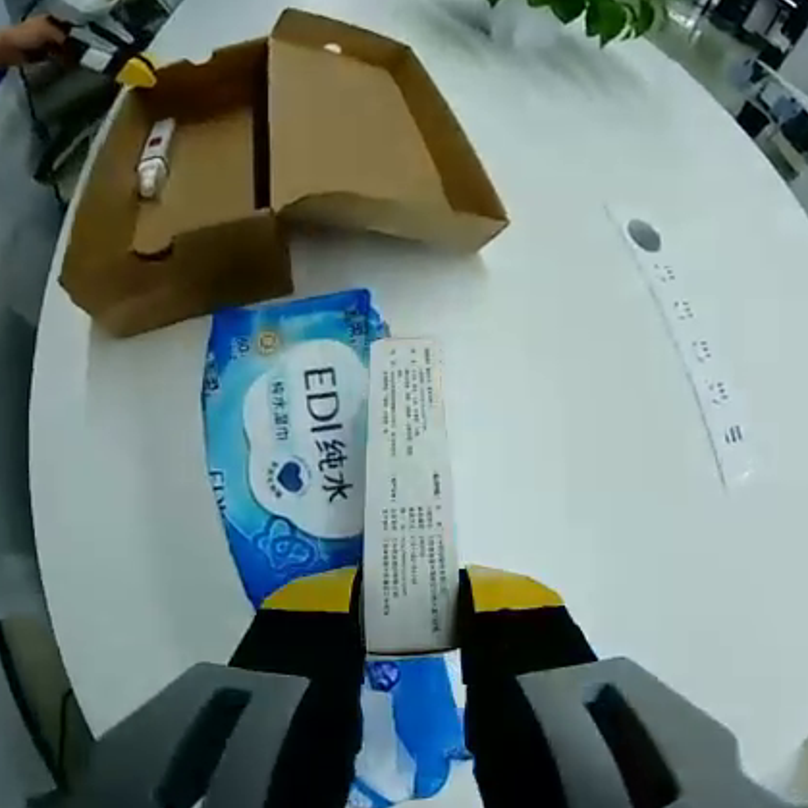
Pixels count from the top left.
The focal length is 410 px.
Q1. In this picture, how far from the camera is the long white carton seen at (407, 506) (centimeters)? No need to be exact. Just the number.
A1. 12

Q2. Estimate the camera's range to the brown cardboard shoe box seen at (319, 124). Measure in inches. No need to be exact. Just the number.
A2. 10

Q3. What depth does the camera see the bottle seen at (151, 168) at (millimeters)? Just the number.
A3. 288

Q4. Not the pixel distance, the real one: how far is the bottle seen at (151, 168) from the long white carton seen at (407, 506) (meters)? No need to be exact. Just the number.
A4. 0.39

